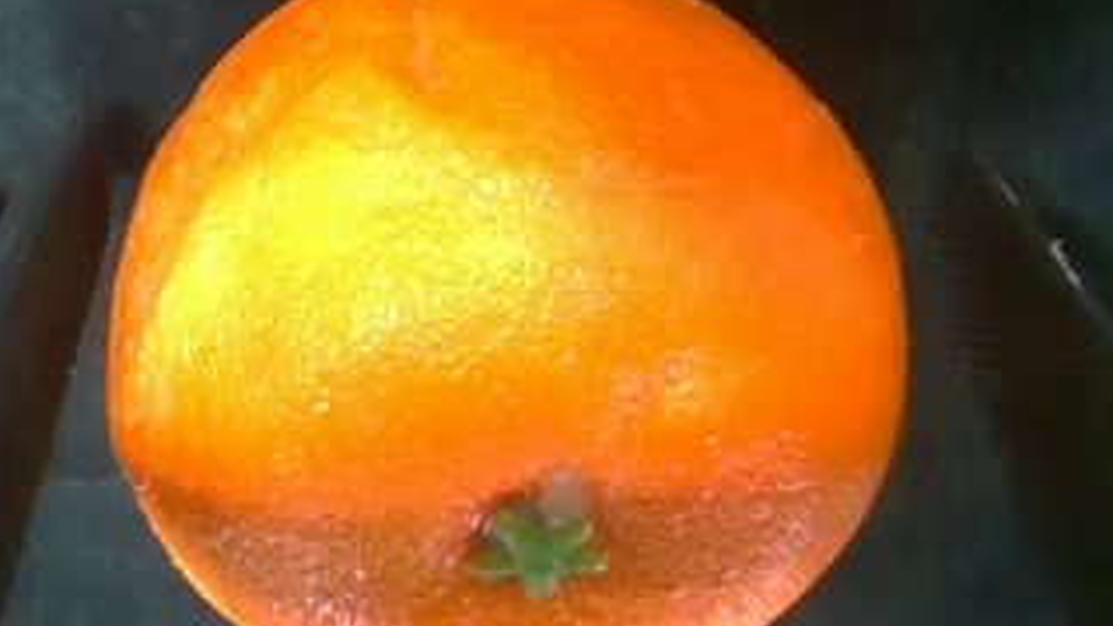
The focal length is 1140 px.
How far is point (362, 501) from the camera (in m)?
0.086
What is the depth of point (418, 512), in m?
0.086
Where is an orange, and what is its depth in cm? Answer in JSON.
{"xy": [505, 354], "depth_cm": 8.0}
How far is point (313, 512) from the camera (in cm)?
8.7
